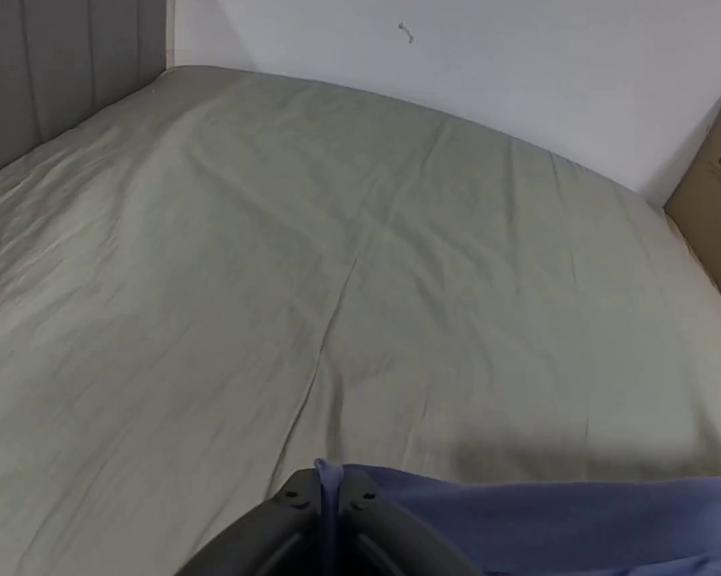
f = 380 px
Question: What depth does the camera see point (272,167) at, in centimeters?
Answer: Somewhere near 49.7 centimeters.

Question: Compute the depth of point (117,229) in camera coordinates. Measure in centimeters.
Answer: Roughly 35.0 centimeters from the viewpoint.

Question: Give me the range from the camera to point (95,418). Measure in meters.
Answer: Depth: 0.216 meters.

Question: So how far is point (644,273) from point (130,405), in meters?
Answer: It's about 0.765 meters.

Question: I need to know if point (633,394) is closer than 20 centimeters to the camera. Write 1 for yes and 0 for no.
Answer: 0

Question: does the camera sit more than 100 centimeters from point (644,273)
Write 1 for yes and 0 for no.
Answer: 0

